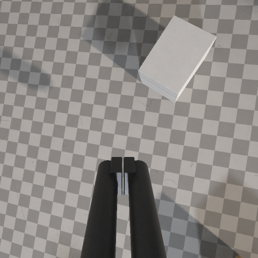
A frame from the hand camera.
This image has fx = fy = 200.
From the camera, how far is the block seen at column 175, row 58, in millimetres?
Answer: 145 millimetres, roughly.
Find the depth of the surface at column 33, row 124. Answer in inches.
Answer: Approximately 7.7 inches.
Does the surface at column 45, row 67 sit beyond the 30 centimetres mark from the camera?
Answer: No.
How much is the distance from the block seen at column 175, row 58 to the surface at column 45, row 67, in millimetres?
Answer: approx 128 millimetres
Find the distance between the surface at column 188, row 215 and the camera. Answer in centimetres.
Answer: I'd estimate 17.0 centimetres.
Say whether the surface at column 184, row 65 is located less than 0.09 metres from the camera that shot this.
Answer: No.
